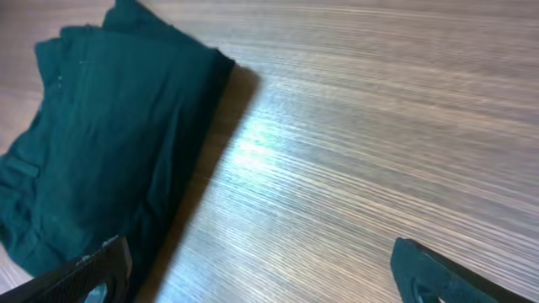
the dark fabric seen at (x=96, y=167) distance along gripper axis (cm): 13.4
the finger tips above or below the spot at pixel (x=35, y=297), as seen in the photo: above
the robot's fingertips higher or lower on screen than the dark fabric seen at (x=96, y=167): lower
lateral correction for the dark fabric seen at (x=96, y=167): left
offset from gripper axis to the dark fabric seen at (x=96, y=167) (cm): left: 14.8, down: 3.9
